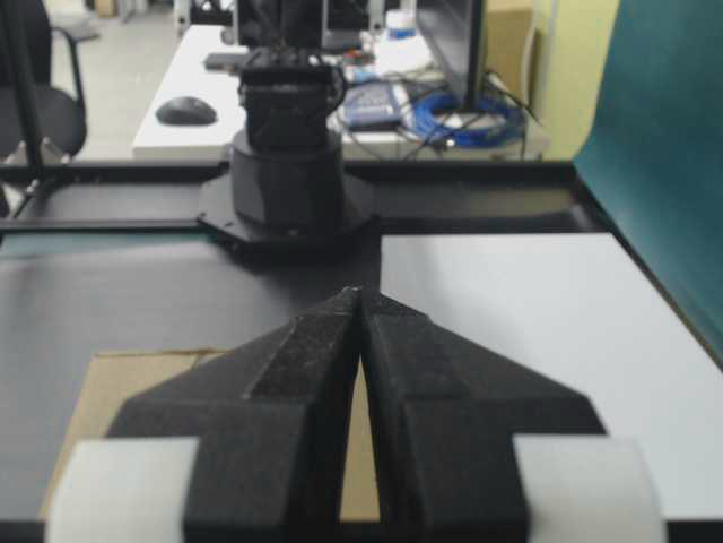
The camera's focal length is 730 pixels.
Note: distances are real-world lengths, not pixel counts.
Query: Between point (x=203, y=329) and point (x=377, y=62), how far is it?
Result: 37.6 inches
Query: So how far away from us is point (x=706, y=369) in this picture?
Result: 24.9 inches
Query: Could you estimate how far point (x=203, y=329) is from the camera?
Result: 26.9 inches
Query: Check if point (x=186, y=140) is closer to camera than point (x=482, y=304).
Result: no
